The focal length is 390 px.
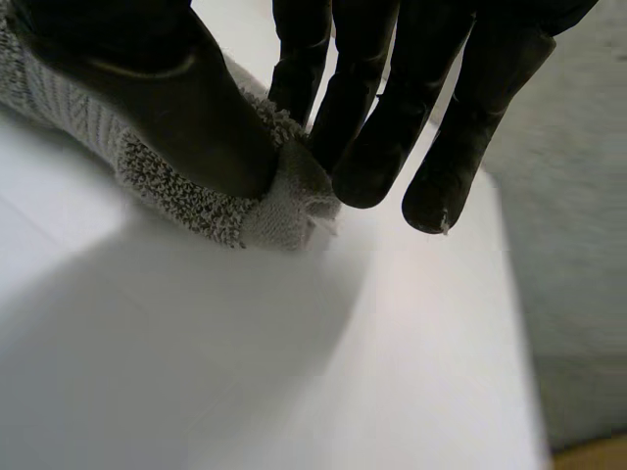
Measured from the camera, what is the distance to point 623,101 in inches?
19.71

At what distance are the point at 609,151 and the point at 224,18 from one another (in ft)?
1.753

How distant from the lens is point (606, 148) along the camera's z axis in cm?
53.2

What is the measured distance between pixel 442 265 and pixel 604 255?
472mm

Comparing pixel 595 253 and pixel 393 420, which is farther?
pixel 595 253

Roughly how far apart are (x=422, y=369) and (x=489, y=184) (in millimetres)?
424

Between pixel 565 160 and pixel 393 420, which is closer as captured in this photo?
pixel 393 420

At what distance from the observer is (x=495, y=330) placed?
0.310 meters

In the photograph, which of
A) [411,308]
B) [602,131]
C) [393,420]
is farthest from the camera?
[602,131]

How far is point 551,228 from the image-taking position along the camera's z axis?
0.612 metres

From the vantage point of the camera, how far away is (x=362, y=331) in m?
0.215

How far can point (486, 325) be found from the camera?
11.85 inches

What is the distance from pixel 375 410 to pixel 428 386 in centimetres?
5.0

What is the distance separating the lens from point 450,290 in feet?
0.946

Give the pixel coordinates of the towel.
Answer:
(187,196)

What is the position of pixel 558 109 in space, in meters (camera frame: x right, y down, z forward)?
(0.345, -0.170, 0.529)

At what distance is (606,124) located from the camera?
1.705 feet

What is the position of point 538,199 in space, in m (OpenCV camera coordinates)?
(0.356, -0.051, 0.597)
